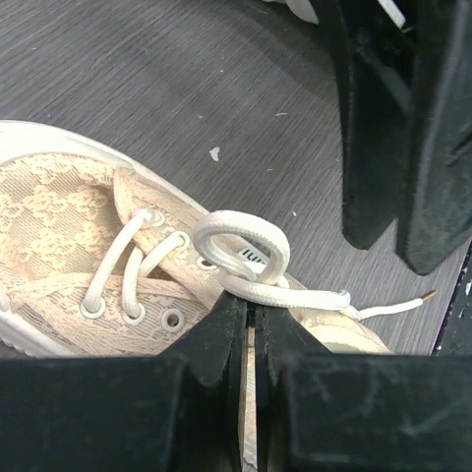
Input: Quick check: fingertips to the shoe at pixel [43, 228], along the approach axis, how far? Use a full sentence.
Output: The approach-axis offset between the TCP and the shoe at pixel [43, 228] is 3.1 cm.
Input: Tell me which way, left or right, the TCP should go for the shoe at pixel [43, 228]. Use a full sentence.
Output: Aligning the TCP with the shoe at pixel [43, 228] requires a shift to the left.
